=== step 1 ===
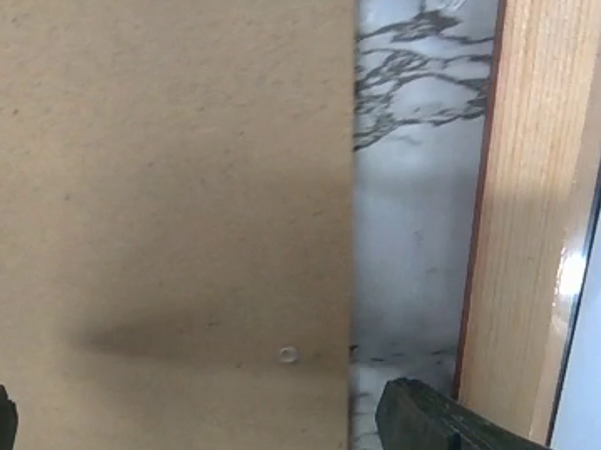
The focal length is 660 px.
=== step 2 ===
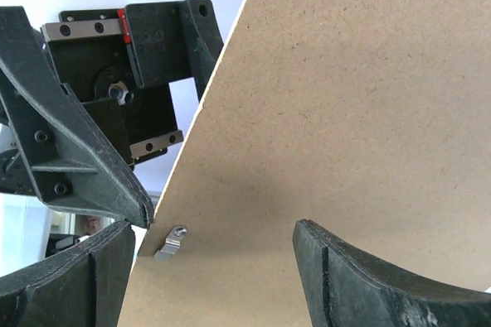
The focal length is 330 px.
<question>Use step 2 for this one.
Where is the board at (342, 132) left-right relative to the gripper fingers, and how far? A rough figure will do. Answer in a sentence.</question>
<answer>Laterally, the board at (342, 132) lies away from the gripper tips by 6 centimeters right.</answer>
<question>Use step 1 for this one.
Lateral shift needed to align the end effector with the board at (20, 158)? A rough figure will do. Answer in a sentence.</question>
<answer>The lateral offset of the board at (20, 158) from the gripper fingertips is 4 centimeters left.</answer>
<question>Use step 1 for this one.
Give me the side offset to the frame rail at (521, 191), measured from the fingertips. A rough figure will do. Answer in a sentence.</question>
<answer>The lateral offset of the frame rail at (521, 191) from the gripper fingertips is 6 centimeters right.</answer>
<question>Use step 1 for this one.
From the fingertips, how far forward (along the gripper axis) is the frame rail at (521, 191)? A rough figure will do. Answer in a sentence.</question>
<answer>The frame rail at (521, 191) lies ahead of the gripper tips, along the gripper axis, by 1 centimeter.</answer>
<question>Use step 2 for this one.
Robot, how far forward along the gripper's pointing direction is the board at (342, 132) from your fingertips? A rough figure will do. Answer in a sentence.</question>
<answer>Along where the gripper points, the separation between its tips and the board at (342, 132) is 3 centimeters.</answer>
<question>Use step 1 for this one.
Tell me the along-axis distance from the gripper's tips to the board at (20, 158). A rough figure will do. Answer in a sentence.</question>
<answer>Moving straight along its axis, the tool tip reaches the level of the board at (20, 158) after 5 centimeters.</answer>
